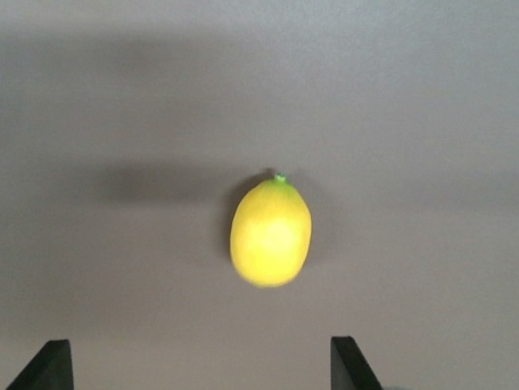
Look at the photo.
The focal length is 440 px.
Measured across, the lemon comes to 54 mm.
